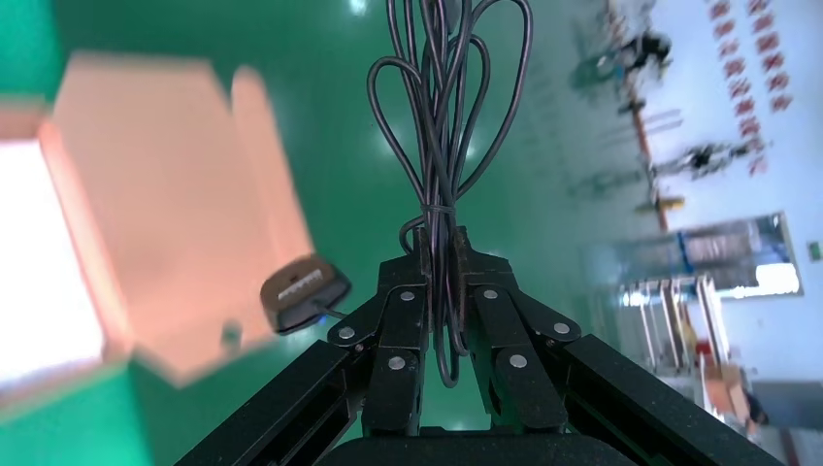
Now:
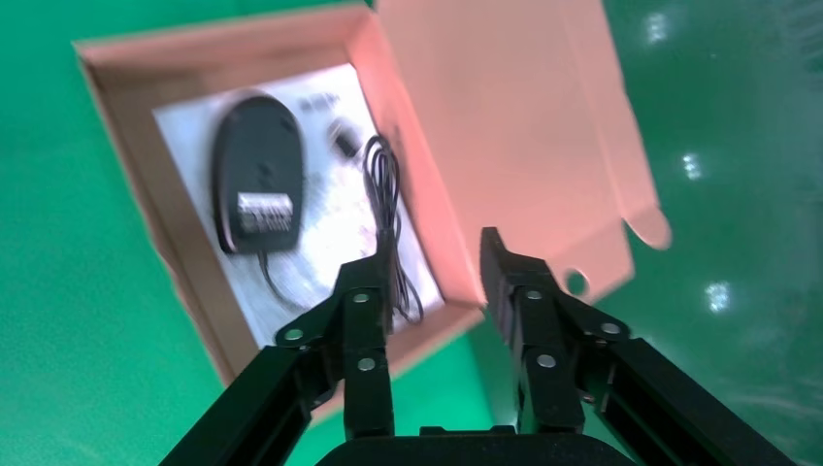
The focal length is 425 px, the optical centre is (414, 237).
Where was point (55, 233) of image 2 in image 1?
out of view
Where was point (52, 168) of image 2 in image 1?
out of view
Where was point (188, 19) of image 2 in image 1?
out of view
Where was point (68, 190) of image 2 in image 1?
out of view
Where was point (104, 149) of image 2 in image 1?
out of view
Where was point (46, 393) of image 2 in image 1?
out of view
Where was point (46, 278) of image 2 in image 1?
out of view
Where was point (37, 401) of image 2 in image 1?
out of view
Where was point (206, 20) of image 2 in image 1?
out of view
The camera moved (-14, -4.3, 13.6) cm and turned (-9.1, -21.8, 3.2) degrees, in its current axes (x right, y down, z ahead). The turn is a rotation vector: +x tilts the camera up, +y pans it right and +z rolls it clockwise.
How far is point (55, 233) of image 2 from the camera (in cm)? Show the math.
Same point in image 1: out of view, so can't triangulate
Estimated depth ~ 25.1 cm
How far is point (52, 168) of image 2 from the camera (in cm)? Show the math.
Same point in image 1: out of view, so can't triangulate
Estimated depth ~ 25.4 cm
